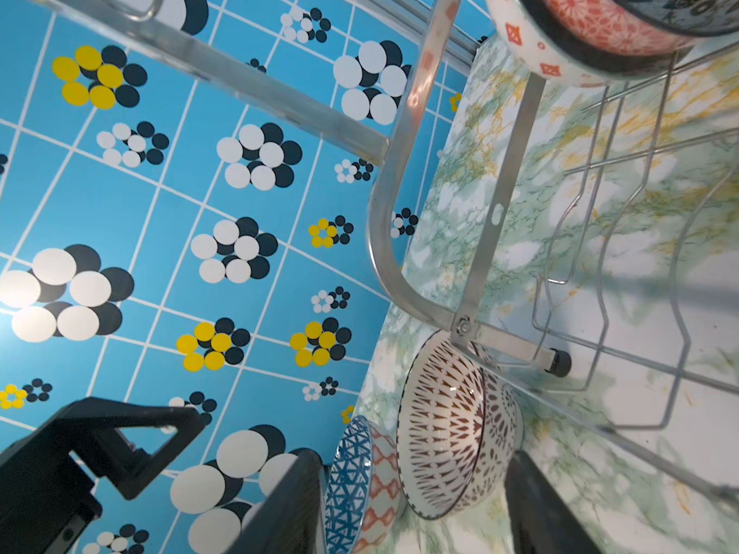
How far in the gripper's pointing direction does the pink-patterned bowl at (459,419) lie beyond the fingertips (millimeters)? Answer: 146
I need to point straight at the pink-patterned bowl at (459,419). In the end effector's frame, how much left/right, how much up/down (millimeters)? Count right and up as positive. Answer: 44, -144
